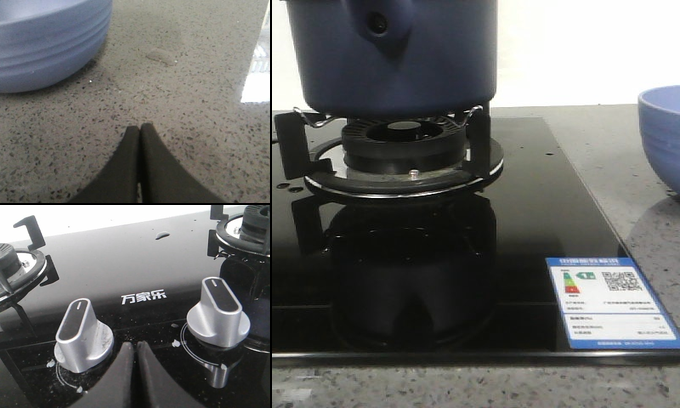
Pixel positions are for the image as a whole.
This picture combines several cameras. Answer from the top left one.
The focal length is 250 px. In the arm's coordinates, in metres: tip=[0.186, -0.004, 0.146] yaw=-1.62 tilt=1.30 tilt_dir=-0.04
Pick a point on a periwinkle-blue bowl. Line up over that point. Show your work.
Periwinkle-blue bowl: pixel (37, 24)
Going straight down, the gripper lands at: (146, 179)
Offset right in the image ~ -0.050 m
Offset up in the image ~ 0.046 m
Image right, in the arm's axes = (cos(yaw), sin(yaw)) = (cos(-1.62), sin(-1.62)) = (-0.049, -0.999)
Image up, in the arm's axes = (-sin(yaw), cos(yaw)) = (0.999, -0.049)
Move = offset right * image right + offset up * image up = -0.050 * (-0.049, -0.999) + 0.046 * (0.999, -0.049) = (0.048, 0.048) m
New position = tip + move = (0.186, -0.004) + (0.048, 0.048) = (0.234, 0.044) m
Length of the move = sqrt(0.048**2 + 0.048**2) = 0.068 m
Already lined up (within 0.02 m)? 0.068 >= 0.02, so no
